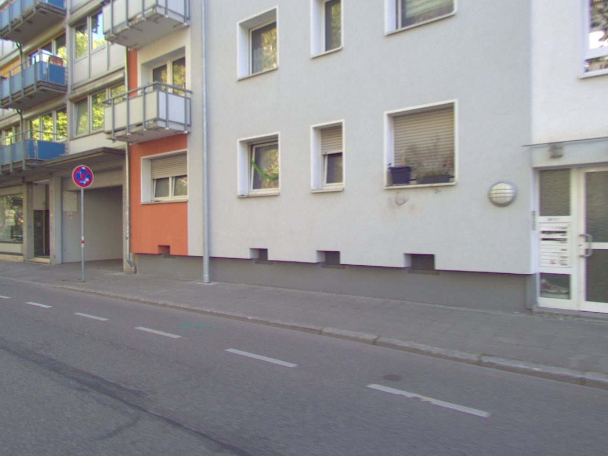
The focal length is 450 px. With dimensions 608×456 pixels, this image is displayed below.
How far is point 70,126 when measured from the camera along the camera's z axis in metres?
15.9

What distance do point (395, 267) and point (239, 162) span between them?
4.45 metres

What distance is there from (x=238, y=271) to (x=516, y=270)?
6048mm

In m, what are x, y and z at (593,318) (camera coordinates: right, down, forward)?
(4.04, 1.23, 6.77)

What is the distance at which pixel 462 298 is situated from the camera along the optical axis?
7.81 metres

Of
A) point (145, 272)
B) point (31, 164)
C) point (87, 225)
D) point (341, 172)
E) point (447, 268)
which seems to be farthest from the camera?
point (87, 225)

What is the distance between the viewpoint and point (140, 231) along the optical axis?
12985 mm

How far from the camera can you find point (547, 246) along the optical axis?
24.3 ft

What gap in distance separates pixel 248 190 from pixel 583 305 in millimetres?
6866

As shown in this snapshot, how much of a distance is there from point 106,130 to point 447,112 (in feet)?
29.0

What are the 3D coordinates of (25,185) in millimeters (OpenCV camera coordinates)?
(-11778, -1771, 18013)

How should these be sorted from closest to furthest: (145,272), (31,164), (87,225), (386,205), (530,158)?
(530,158)
(386,205)
(145,272)
(31,164)
(87,225)

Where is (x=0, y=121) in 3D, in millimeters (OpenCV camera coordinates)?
(-14340, -4903, 19927)

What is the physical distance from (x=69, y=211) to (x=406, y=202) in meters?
14.4

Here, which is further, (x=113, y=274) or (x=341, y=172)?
(x=113, y=274)

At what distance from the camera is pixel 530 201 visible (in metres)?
7.14

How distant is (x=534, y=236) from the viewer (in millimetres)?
7100

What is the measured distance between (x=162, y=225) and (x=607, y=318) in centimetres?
999

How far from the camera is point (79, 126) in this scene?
15.9m

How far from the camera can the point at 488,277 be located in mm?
7620

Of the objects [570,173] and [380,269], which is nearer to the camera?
[570,173]

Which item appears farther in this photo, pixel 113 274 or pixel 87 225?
pixel 87 225

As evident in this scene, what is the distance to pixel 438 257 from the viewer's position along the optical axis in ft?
25.9
